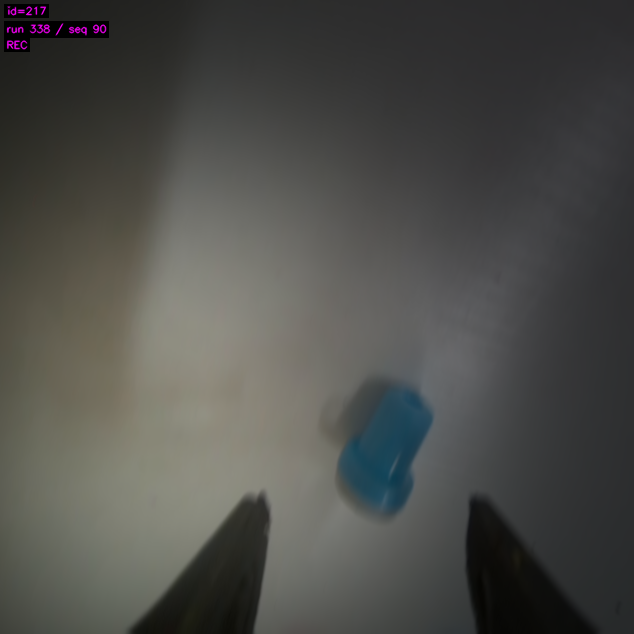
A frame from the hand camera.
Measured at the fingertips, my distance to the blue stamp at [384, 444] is 0.021 metres.
